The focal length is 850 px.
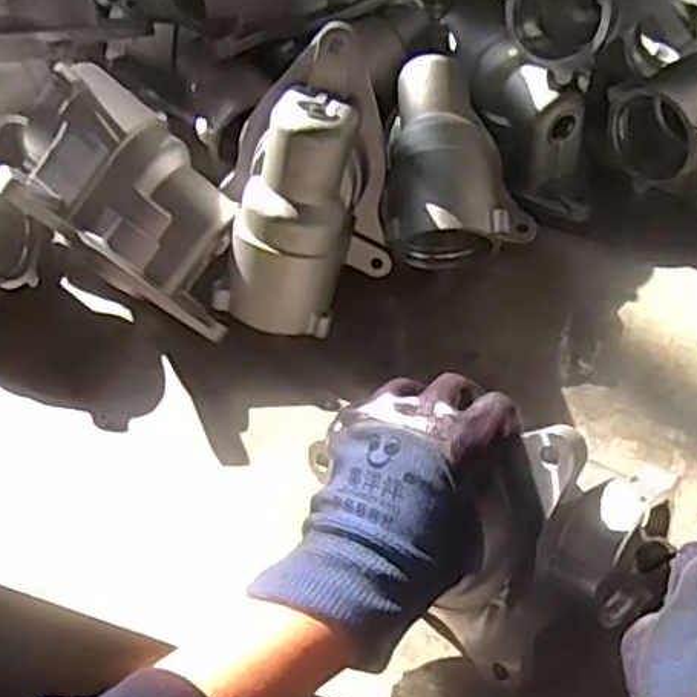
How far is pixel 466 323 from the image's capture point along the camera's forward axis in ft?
1.956

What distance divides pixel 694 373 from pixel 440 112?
241mm

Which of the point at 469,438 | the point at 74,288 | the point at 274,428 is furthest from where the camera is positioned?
the point at 74,288

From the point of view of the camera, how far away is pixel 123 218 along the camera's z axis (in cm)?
56.2

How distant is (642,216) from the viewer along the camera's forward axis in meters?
0.650

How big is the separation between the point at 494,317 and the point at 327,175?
0.506 ft

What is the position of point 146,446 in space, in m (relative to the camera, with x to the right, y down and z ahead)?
(-0.127, 0.062, 0.540)

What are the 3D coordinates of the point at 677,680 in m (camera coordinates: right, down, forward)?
(0.123, 0.123, 0.303)

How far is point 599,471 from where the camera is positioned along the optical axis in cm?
41.6

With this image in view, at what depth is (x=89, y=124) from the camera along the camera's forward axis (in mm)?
552

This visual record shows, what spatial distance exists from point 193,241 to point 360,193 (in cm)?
11.8

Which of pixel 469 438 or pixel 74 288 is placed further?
pixel 74 288

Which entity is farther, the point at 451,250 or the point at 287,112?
the point at 451,250

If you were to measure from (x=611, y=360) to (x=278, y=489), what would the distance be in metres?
0.233

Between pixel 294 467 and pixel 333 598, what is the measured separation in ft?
0.568

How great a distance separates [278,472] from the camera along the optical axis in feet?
1.708

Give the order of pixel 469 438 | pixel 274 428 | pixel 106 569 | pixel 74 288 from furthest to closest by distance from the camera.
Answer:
pixel 74 288 > pixel 274 428 > pixel 106 569 > pixel 469 438

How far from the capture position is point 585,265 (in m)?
0.622

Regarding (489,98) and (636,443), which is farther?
(489,98)

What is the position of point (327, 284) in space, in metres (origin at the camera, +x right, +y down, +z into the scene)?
(-0.014, -0.041, 0.568)

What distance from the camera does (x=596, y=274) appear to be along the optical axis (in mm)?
613

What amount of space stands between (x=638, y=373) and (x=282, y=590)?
300mm

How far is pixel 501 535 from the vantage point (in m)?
0.399
